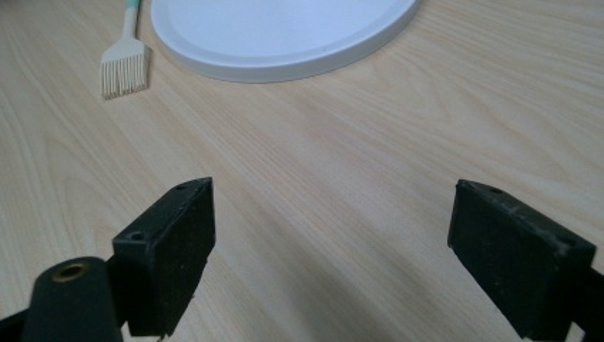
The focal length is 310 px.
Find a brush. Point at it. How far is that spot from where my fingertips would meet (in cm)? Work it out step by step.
Where the fingertips would meet: at (325, 194), depth ≈ 11.2 cm
Brush: at (124, 60), depth ≈ 20.7 cm
Forward = object depth − fingertip depth = 20.7 − 11.2 = 9.5 cm
Right of the fingertips ≈ -12.8 cm
Down from the fingertips ≈ -8.3 cm
Total distance = √(forward² + right² + down²) = √(9.5² + (-12.8)² + (-8.3)²) = 18.0 cm
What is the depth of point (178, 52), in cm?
19.9
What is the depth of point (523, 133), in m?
0.149
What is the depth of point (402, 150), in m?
0.153
